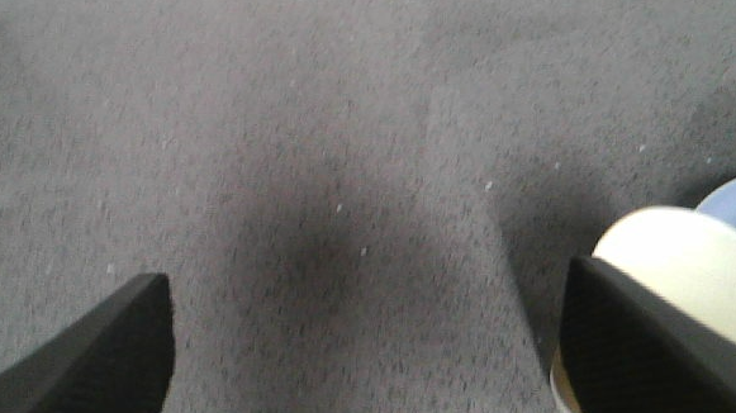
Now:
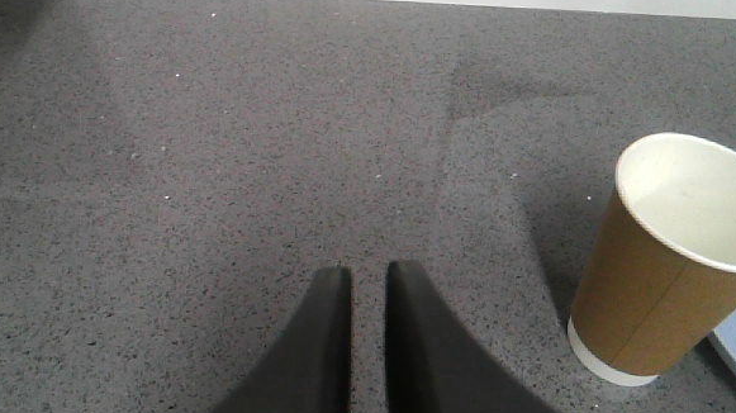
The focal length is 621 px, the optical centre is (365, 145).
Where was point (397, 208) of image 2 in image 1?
[361, 248]
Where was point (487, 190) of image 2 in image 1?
[458, 209]
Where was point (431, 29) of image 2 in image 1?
out of view
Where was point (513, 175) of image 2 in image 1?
[487, 185]
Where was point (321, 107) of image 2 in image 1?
[270, 122]
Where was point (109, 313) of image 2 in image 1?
out of view
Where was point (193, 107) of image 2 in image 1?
[128, 144]
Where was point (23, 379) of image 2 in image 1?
out of view
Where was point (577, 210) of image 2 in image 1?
[557, 222]
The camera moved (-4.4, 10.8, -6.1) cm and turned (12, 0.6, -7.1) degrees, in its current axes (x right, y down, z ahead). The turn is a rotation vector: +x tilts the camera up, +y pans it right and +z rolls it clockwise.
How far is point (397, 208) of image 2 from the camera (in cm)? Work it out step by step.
Match in image 1: (361, 248)
Lens distortion: small
Without the rotation = (361, 248) rotated by (-12, -0.6, 7.1) degrees = (332, 386)
Shift in y = 386 − 208 = 178 px
Pixels from centre = 386 − 145 = 241 px
Depth = (focal length × move down − pixels from centre × move ahead) / shift = (621 × 10.8 − 241 × (-6.1)) / 178 = (6706.8 − (-1470.1)) / 178 = 8176.9 / 178 = 45.9 cm
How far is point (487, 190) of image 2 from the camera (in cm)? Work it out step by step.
Match in image 1: (458, 209)
Lens distortion: small
Without the rotation = (458, 209) rotated by (-12, -0.6, 7.1) degrees = (438, 356)
Shift in y = 356 − 190 = 166 px
Pixels from centre = 356 − 145 = 211 px
Depth = (focal length × move down − pixels from centre × move ahead) / shift = (621 × 10.8 − 211 × (-6.1)) / 166 = (6706.8 − (-1287.1)) / 166 = 7993.9 / 166 = 48.2 cm
